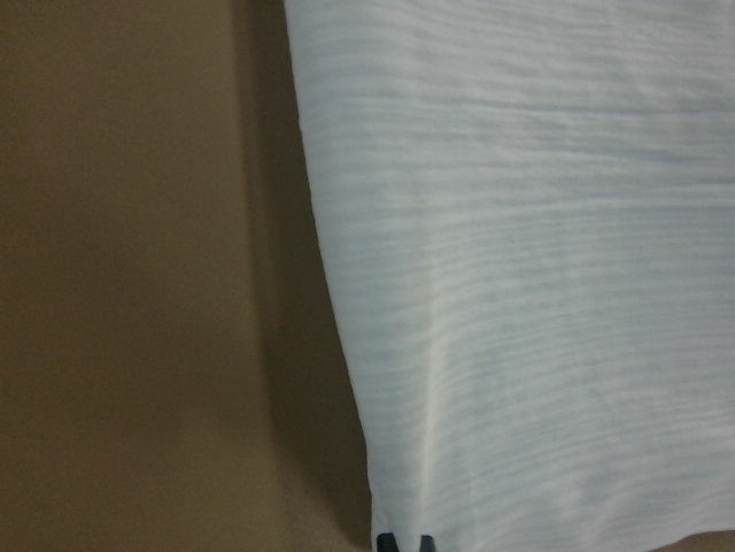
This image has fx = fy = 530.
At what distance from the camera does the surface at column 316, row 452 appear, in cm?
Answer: The camera is separated from the surface at column 316, row 452 by 16.8 cm.
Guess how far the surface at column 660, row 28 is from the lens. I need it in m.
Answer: From where the picture was taken, the surface at column 660, row 28 is about 0.186 m away.
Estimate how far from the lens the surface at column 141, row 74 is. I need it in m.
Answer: Looking through the camera, the surface at column 141, row 74 is about 0.147 m away.
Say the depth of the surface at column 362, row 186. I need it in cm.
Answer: The distance between the lens and the surface at column 362, row 186 is 15.8 cm.
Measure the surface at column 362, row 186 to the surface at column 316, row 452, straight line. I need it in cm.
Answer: A straight line from the surface at column 362, row 186 to the surface at column 316, row 452 would be 8.4 cm long.
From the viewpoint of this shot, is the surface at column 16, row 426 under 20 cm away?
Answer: yes
